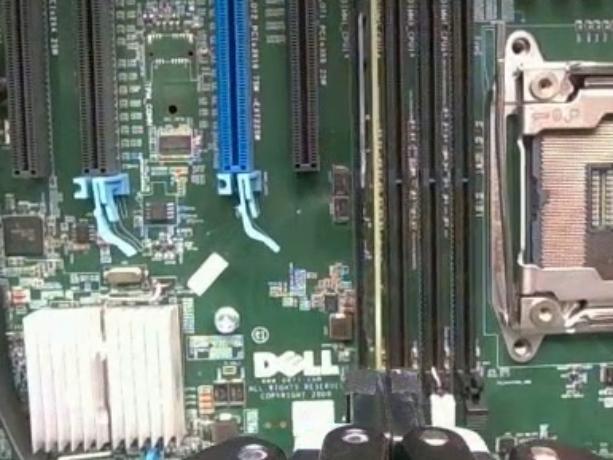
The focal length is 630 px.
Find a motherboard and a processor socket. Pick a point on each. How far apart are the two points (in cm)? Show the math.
Motherboard: pixel (352, 88), depth ≈ 19.2 cm
Processor socket: pixel (607, 152), depth ≈ 19.4 cm
Offset in the image plane ≈ 8.1 cm
Depth offset = 19.4 − 19.2 = 0.2 cm
Straight-line distance = √(offset in the image plane² + depth offset²) = √(8.1² + 0.2²) = 8.1 cm
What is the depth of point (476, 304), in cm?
19.7
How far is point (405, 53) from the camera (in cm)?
19.0
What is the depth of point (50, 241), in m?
0.192
